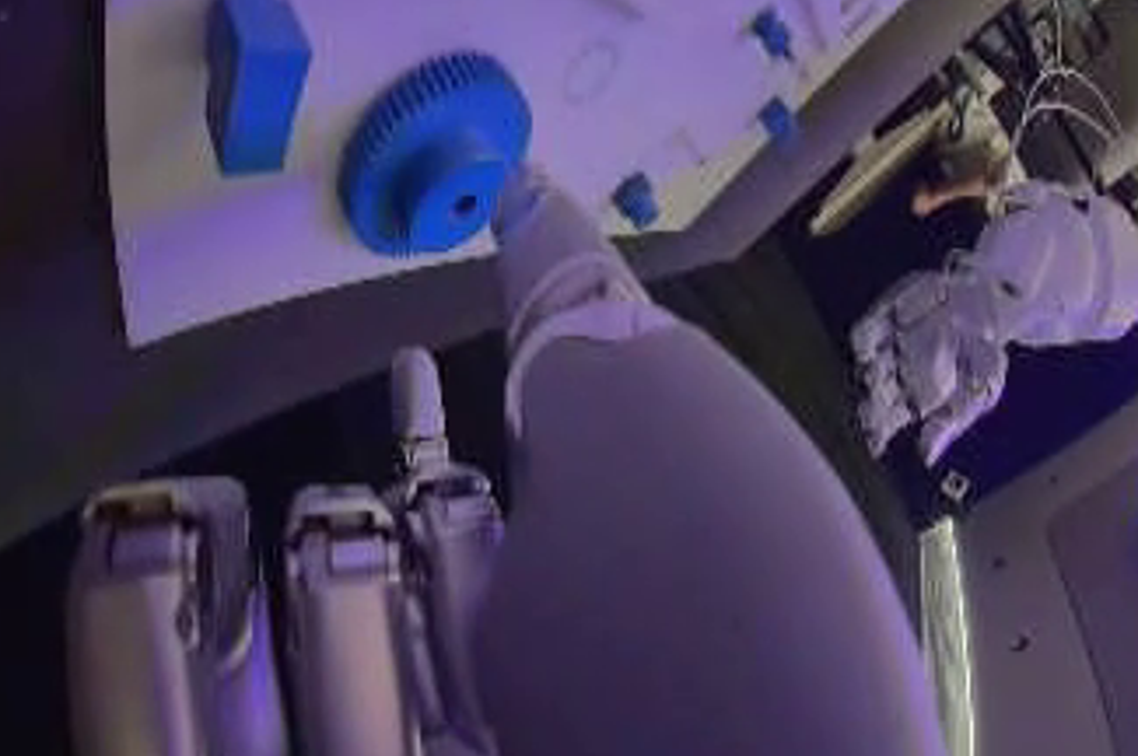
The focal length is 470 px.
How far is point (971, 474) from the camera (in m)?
2.137
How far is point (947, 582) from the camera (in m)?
1.880
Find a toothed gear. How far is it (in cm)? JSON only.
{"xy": [435, 152], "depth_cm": 11.6}
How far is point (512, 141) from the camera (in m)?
0.132
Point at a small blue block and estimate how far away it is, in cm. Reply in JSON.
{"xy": [253, 40], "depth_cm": 5.4}
